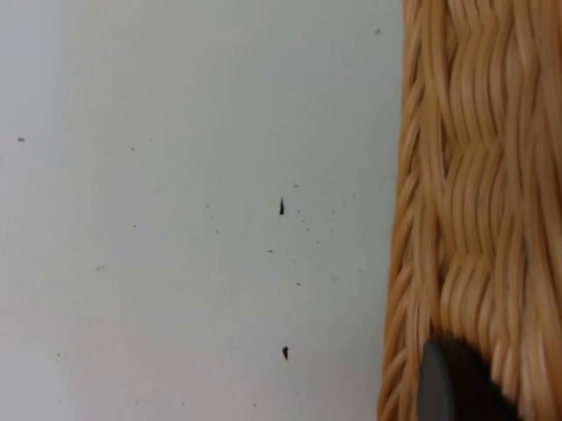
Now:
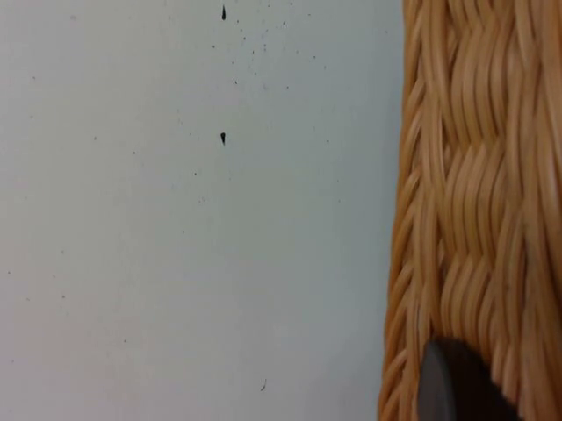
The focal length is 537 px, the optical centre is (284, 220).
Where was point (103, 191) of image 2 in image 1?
out of view
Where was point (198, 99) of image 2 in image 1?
[256, 320]
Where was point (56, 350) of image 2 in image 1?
out of view
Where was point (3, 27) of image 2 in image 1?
[12, 304]
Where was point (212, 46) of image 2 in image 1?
[270, 251]
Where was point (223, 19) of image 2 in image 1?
[281, 214]
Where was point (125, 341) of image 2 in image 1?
out of view
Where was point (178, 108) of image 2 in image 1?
[233, 339]
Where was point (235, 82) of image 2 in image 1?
[299, 287]
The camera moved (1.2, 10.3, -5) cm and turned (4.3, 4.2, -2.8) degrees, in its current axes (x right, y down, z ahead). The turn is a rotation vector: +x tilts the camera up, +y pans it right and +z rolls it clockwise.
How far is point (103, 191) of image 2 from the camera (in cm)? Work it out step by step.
In image 1: out of view, so can't triangulate
Depth by eye ~ 21.6 cm
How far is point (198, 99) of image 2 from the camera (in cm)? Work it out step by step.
In image 1: (256, 320)
Lens distortion: small
Corrected for the turn = (256, 320) rotated by (-4.3, -4.2, 2.8) degrees = (209, 361)
Shift in y = 361 - 99 = 262 px
Pixels from centre = 361 - 220 = 141 px
Depth = (focal length * move down - pixels from centre * move ahead) / shift = (537 * 10.3 - 141 * (-5)) / 262 = (5531.1 - (-705)) / 262 = 6236.1 / 262 = 23.8 cm
